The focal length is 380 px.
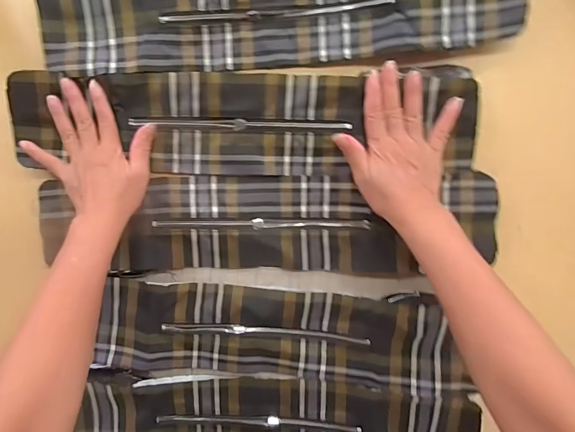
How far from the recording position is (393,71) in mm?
421

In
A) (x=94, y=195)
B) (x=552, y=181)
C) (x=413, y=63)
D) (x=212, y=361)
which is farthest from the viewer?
(x=552, y=181)

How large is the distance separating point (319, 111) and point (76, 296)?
32.8cm

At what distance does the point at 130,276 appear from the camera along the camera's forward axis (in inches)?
18.30

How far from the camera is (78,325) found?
338mm

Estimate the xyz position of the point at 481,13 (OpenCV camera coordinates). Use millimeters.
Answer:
(210, -221, 434)

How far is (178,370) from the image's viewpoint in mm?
478

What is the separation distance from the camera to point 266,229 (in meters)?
0.470

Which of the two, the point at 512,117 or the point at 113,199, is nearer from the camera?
the point at 113,199

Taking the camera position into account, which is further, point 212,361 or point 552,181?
point 552,181

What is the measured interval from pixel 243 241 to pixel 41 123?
0.280m

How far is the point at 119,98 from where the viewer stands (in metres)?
0.430

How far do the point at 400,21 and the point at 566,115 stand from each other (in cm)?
28.2

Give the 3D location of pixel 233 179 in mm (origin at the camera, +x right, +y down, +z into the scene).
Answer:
(-68, -45, 462)

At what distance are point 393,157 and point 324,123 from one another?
3.58 inches

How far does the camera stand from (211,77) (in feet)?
1.419

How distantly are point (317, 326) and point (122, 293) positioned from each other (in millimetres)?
252

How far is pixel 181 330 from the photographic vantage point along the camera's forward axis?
47.2 centimetres

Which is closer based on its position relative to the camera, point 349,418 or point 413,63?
point 413,63

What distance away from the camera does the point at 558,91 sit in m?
0.541

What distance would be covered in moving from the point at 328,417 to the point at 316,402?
0.077ft

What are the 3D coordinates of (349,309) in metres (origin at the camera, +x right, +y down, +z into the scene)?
(0.076, 0.117, 0.482)

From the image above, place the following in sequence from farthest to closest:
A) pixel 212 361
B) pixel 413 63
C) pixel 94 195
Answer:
pixel 212 361, pixel 413 63, pixel 94 195
